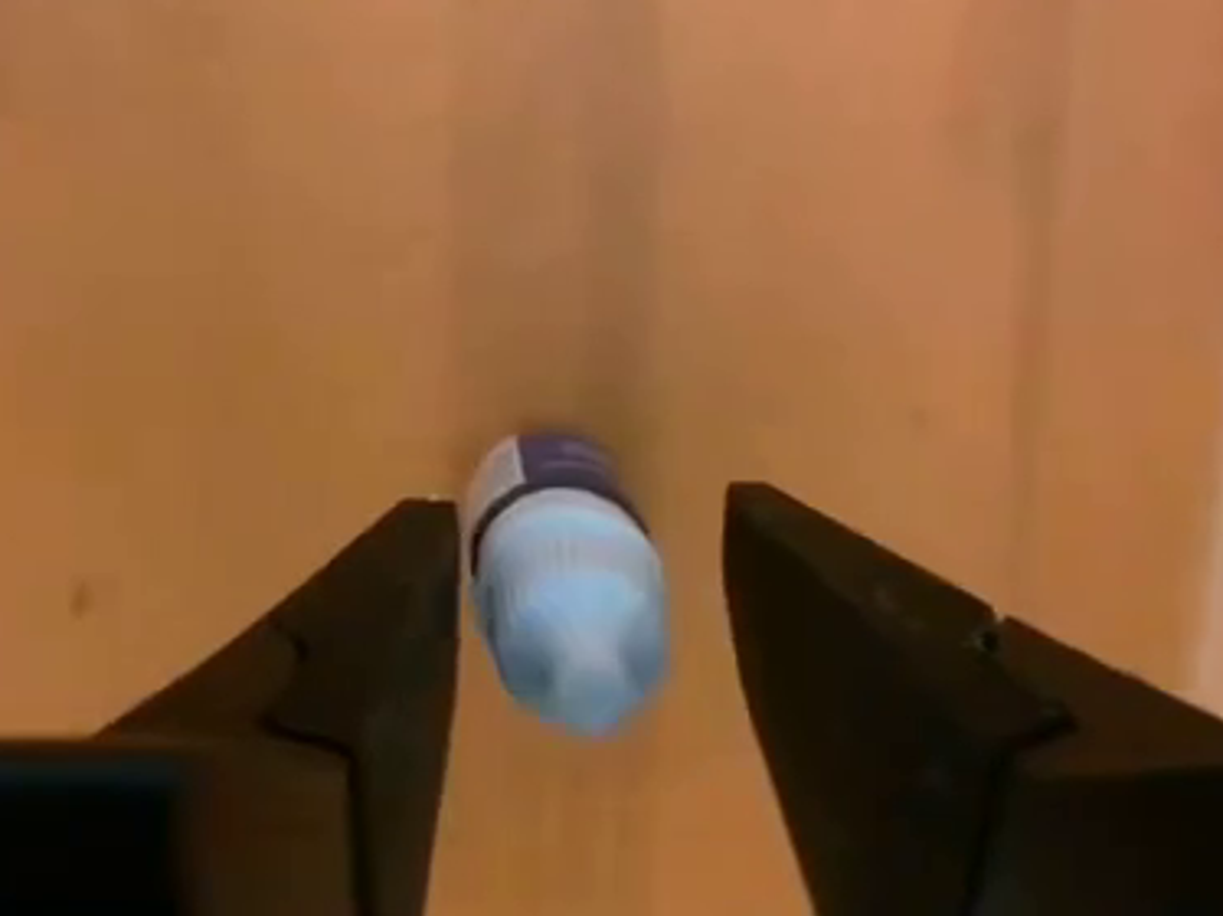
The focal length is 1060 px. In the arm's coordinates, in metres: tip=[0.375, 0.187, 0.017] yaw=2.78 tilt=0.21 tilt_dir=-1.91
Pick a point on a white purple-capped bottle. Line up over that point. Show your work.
White purple-capped bottle: pixel (570, 600)
Spot straight below the gripper: (597, 523)
Gap right in the image ≈ -0.004 m
Gap up in the image ≈ -0.001 m
Image right, in the arm's axes = (cos(yaw), sin(yaw)) = (cos(2.78), sin(2.78)) = (-0.935, 0.354)
Image up, in the arm's axes = (-sin(yaw), cos(yaw)) = (-0.354, -0.935)
Move = gap right · image right + gap up · image up = -0.004 · (-0.935, 0.354) + (-0.001) · (-0.354, -0.935) = (0.004, 0.000) m
New position = tip + move = (0.375, 0.187) + (0.004, 0.000) = (0.379, 0.187) m
Length of the move = √(0.004² + 0.000²) = 0.004 m
Lined up already (within 0.02 m)? 0.004 < 0.02, so yes
